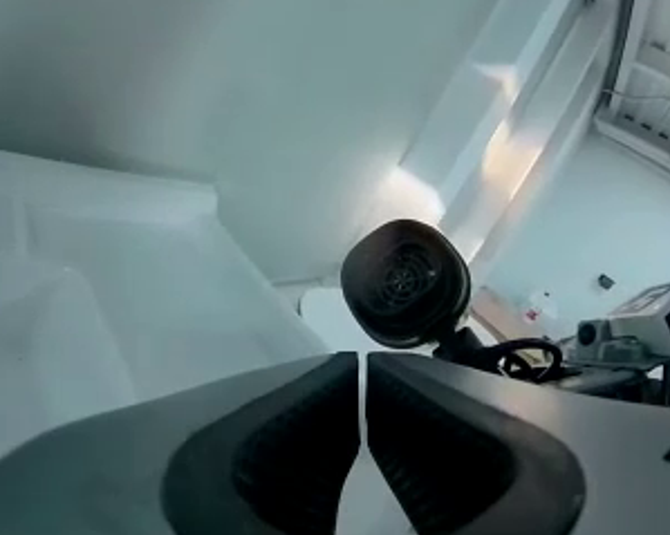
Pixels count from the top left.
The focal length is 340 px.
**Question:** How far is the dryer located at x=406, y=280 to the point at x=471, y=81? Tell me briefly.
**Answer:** Just about 43.6 in.

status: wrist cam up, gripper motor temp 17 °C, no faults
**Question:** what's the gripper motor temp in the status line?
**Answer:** 17 °C

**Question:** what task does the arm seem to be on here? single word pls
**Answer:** Reaching

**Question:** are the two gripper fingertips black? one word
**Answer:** Yes

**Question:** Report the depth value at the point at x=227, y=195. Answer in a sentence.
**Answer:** Its depth is about 28.6 in.

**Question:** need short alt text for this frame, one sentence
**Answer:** Wrist-camera view of a gripper with a dark round grille-faced object just beyond its tips in a pale room.

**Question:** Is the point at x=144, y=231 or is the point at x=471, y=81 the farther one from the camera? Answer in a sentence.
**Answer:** My answer is the point at x=471, y=81.

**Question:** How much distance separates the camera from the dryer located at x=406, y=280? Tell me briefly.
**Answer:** Close to 7.1 in.

